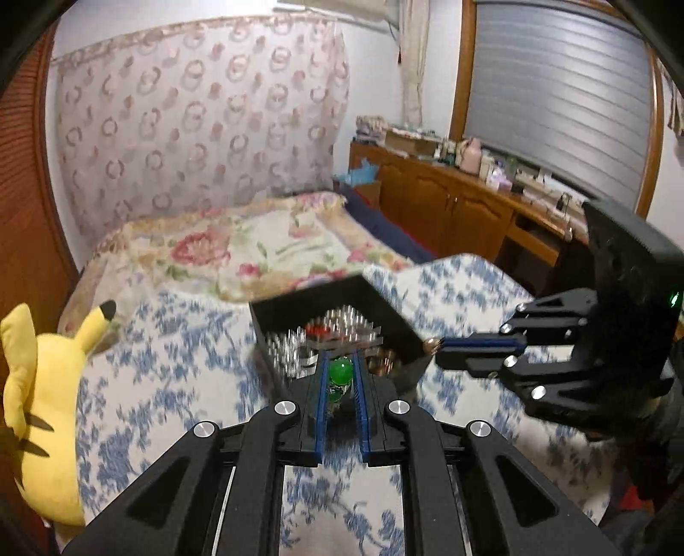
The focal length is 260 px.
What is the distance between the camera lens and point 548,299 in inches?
6.12

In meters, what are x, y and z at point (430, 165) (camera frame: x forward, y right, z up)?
(1.488, 0.572, 0.806)

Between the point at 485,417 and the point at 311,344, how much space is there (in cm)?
19.6

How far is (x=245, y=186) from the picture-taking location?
184.6 cm

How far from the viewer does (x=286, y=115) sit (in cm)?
163.7

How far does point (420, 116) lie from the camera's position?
5.726 feet

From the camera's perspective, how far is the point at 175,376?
0.737 feet

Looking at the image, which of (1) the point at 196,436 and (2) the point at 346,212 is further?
(2) the point at 346,212

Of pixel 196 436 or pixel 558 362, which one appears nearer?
pixel 196 436

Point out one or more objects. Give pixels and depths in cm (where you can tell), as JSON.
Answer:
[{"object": "green bead", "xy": [340, 371], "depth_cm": 12.8}, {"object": "yellow plush toy", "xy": [41, 410]}, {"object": "floral bedspread", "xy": [256, 248], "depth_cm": 96.3}]

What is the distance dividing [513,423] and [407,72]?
7.801 ft

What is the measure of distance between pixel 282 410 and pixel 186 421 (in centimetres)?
18.6

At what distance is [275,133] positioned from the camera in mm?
1693

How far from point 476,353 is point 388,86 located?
8.360ft

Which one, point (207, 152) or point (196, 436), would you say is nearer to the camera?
point (196, 436)

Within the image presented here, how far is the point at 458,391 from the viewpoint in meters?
0.24

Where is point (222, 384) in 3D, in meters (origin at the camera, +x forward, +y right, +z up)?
(0.230, -0.118, -0.092)

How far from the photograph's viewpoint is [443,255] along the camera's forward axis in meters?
1.59
